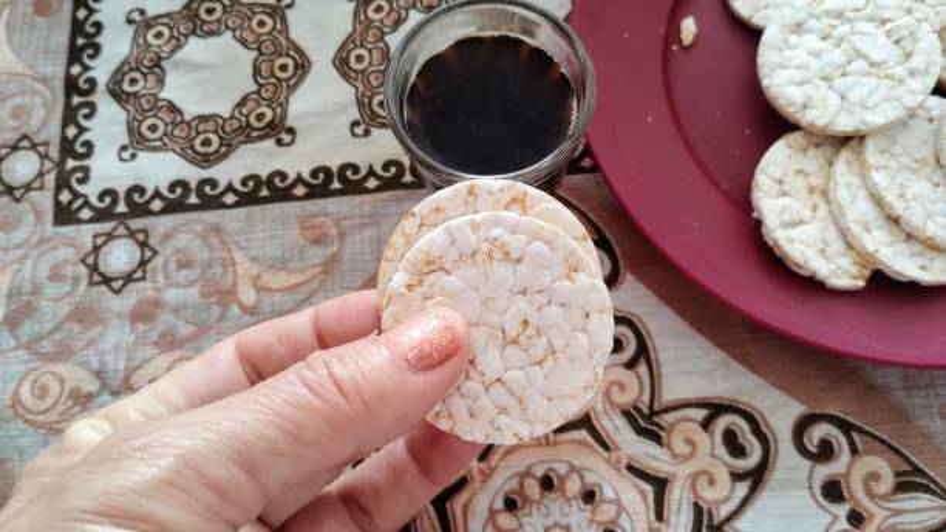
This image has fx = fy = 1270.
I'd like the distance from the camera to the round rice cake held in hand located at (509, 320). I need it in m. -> Its depth is about 0.353 metres.
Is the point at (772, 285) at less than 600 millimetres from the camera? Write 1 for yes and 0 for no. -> 1
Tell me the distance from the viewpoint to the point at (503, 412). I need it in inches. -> Its depth is about 14.1 inches.
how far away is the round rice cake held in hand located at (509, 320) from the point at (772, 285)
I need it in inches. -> Somewhere around 4.1 inches.
